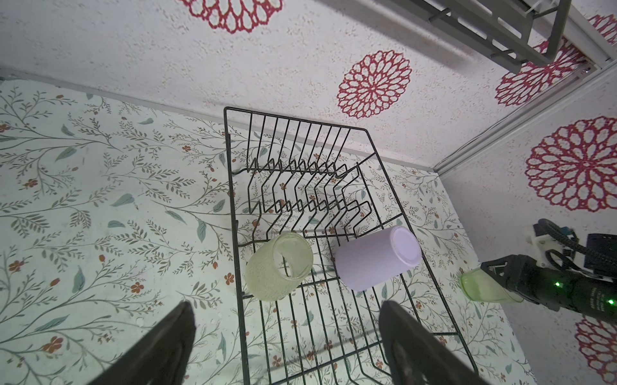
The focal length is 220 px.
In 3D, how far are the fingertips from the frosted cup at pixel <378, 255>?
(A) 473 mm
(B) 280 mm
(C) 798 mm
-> B
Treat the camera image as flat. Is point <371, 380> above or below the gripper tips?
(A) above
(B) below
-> B
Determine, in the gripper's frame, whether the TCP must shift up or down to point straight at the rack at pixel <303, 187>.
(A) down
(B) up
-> A
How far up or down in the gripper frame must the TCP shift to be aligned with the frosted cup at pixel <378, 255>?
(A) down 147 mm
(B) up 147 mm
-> A
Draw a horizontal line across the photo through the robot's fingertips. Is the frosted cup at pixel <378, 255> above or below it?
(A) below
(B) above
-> B
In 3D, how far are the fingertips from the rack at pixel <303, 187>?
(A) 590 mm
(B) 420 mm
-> B
